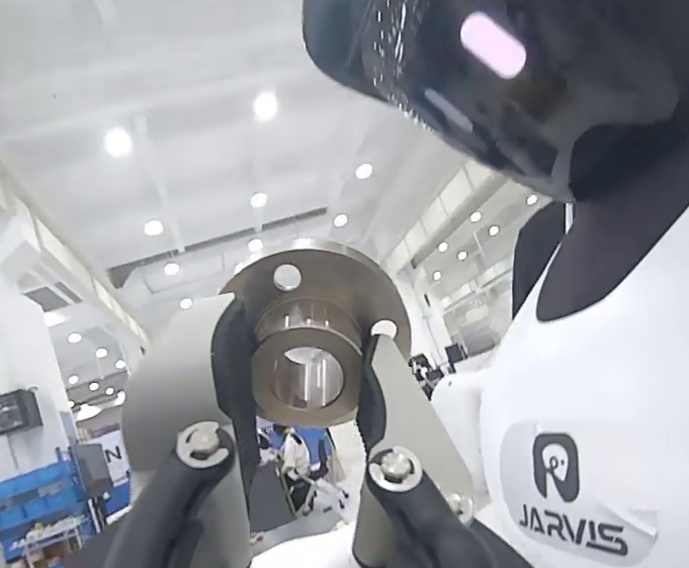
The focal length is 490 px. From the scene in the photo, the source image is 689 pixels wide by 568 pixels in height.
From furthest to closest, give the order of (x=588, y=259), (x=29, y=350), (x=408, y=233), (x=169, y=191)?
(x=408, y=233) → (x=169, y=191) → (x=29, y=350) → (x=588, y=259)

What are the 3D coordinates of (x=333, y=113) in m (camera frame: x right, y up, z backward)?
(-0.170, 2.400, -7.208)

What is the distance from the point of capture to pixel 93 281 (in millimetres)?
7603

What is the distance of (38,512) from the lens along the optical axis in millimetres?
5549

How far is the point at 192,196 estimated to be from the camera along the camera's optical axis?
25.040 feet

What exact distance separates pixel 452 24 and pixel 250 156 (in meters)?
7.430

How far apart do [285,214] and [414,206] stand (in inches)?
95.65

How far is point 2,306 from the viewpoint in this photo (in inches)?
232.08

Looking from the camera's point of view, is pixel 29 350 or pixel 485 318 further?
pixel 485 318

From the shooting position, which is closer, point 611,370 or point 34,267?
point 611,370

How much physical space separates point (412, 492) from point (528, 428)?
7.72 inches

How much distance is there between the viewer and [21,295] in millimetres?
6031

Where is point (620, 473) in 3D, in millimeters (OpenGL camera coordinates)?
(110, -75, -191)

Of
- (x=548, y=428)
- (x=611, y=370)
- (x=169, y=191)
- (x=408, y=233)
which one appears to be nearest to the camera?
(x=611, y=370)

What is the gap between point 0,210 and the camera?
5.572 metres

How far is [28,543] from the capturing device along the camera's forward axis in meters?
5.374

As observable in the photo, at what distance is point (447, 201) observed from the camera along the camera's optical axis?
9.259 m

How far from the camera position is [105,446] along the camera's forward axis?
23.199 feet

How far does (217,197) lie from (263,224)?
1350 mm

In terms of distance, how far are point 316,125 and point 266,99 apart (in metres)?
0.989

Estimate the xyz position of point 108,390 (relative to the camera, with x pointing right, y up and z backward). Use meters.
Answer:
(-4.010, -1.784, -7.742)

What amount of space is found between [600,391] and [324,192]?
28.767ft

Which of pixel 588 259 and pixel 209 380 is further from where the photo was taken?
pixel 588 259
